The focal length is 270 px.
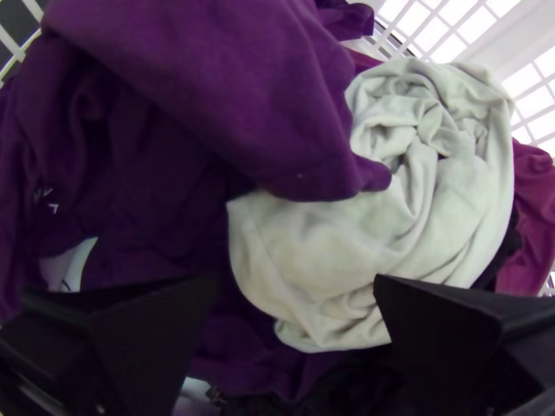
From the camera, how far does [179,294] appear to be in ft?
0.25

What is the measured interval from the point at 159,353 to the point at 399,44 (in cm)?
27.9

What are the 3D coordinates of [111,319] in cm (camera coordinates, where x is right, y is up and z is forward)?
(-3.6, -2.4, 4.6)

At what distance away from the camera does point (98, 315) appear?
0.04 m

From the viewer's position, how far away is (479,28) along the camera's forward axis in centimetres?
12.4

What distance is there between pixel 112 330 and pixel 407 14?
275mm

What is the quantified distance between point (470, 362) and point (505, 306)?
0.63 inches

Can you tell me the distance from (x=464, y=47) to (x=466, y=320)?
8.62 inches

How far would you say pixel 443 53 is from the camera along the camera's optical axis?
168mm

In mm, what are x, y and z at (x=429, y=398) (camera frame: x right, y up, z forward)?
(46, -60, 57)

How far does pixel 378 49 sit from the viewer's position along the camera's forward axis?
0.20 metres

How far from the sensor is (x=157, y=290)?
66 mm

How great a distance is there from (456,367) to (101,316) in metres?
0.09

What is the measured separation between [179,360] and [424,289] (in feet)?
0.26

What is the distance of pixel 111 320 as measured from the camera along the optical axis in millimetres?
46

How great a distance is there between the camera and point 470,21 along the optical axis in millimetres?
126

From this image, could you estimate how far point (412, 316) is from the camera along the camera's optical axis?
0.07 m

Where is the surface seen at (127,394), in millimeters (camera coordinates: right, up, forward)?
(-38, -45, 46)
